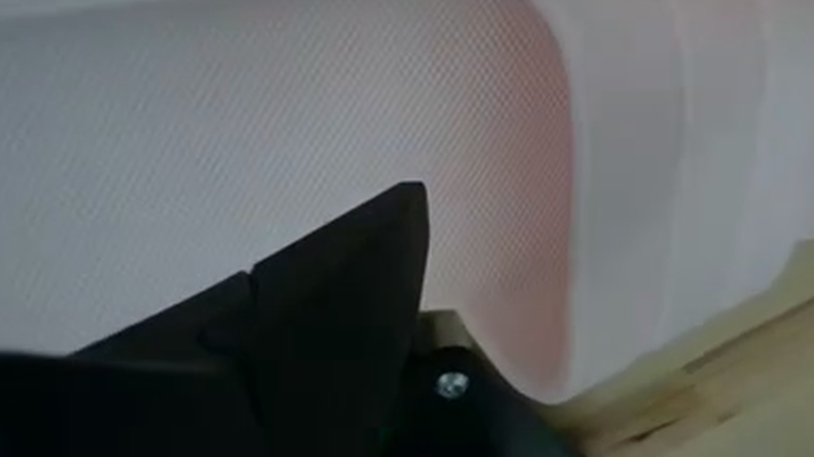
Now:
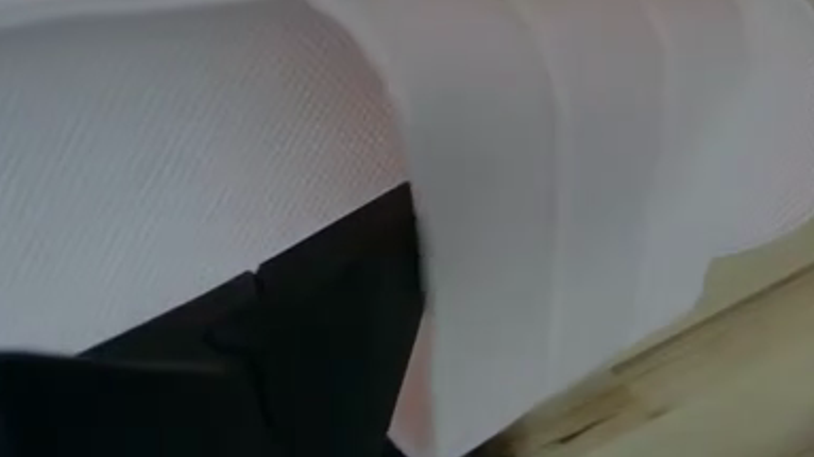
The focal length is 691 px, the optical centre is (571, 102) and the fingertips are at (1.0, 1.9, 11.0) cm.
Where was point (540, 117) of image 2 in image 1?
[675, 78]
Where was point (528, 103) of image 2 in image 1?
[666, 64]
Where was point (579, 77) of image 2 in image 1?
[703, 46]
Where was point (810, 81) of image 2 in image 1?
out of view
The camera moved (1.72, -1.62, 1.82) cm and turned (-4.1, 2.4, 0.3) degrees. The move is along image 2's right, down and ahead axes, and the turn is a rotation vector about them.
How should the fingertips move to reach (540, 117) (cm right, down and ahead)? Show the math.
Same point in image 1: (675, 78)
Lens distortion: small
Corrected for the turn = (675, 78) rotated by (4.1, -2.4, -0.3) degrees = (646, 28)
Shift in x = 646 − 540 = 106 px
Pixels from centre = 646 − 571 = 75 px
Depth = (focal length × move right − pixels from centre × move ahead) / shift = (691 × 1.72 − 75 × 1.82) / 106 = (1188.52 − 136.5) / 106 = 1052.02 / 106 = 9.9 cm
Right of the camera = (x − centre x) × depth / focal length = (540 − 571) × 9.9 / 691 = -0.4 cm
Down from the camera = (y − centre y) × depth / focal length = (117 − 102) × 9.9 / 691 = 0.2 cm
From the fingertips = (right, down, depth) − fingertips = (-0.4, 0.2, 9.9) − (1.0, 1.9, 11.0) = (-1.4, -1.7, -1.1) cm
Between the fingers? no
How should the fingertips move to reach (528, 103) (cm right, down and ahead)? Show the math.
Same point in image 1: (666, 64)
Lens distortion: small
Corrected for the turn = (666, 64) rotated by (4.1, -2.4, -0.3) degrees = (637, 14)
Shift in x = 637 − 528 = 109 px
Pixels from centre = 637 − 571 = 66 px
Depth = (focal length × move right − pixels from centre × move ahead) / shift = (691 × 1.72 − 66 × 1.82) / 109 = (1188.52 − 120.12) / 109 = 1068.4 / 109 = 9.8 cm
Right of the camera = (x − centre x) × depth / focal length = (528 − 571) × 9.8 / 691 = -0.6 cm
Down from the camera = (y − centre y) × depth / focal length = (103 − 102) × 9.8 / 691 = 0.0 cm
From the fingertips = (right, down, depth) − fingertips = (-0.6, 0.0, 9.8) − (1.0, 1.9, 11.0) = (-1.6, -1.9, -1.2) cm
Between the fingers? no
